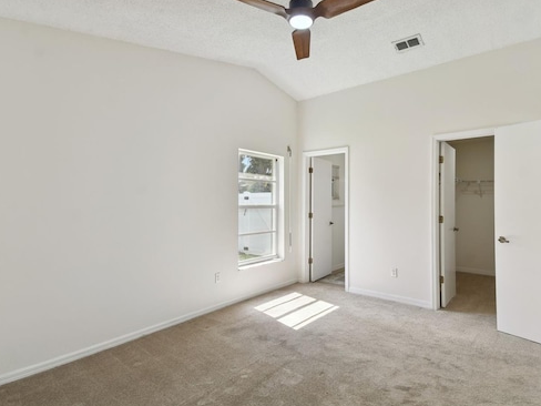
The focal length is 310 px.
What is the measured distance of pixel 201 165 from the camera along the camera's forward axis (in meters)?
3.76

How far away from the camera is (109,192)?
3.05m

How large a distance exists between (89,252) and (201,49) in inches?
92.6

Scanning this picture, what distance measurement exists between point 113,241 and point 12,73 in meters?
1.53

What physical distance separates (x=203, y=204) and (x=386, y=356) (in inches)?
98.8

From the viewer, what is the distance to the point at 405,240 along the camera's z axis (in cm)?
389

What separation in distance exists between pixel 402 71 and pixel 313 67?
1163 millimetres

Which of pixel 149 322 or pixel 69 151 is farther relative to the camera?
pixel 149 322

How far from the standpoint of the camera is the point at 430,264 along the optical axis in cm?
366

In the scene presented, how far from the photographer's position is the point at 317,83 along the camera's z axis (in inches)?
175

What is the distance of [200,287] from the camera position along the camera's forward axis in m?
3.78

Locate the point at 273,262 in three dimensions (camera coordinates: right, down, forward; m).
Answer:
(0.06, 0.89, 4.70)

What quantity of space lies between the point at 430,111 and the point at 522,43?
1.08 m

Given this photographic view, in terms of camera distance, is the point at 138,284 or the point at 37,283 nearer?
the point at 37,283

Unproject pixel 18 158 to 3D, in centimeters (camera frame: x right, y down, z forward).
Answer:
(-192, -35, 260)

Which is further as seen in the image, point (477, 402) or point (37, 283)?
point (37, 283)

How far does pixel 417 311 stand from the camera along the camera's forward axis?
3.63 m

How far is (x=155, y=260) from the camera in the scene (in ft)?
11.1

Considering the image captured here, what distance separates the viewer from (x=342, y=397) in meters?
2.11

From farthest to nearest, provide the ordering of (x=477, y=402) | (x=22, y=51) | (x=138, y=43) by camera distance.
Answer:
(x=138, y=43) → (x=22, y=51) → (x=477, y=402)

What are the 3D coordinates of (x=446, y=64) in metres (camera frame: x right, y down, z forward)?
(2.11, -1.66, 3.49)

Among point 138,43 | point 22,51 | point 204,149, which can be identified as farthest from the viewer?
point 204,149

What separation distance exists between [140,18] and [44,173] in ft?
4.98
